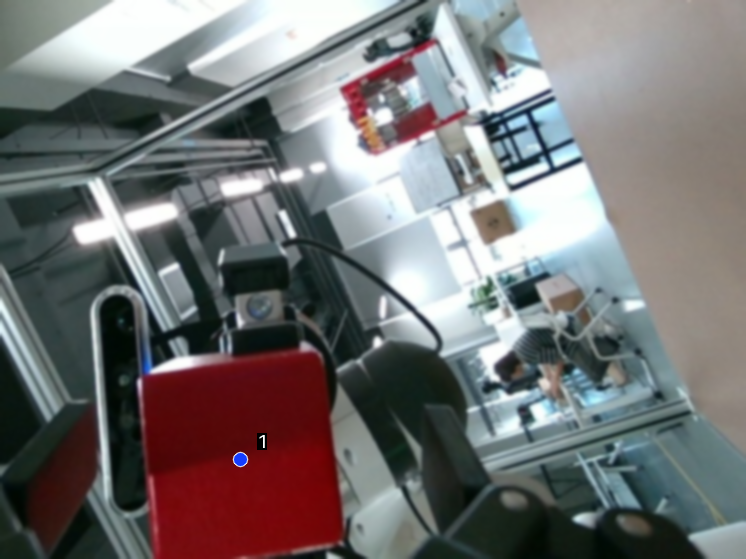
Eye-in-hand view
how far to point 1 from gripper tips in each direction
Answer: 0.008 m to the left, 0.019 m down, 0.011 m forward.
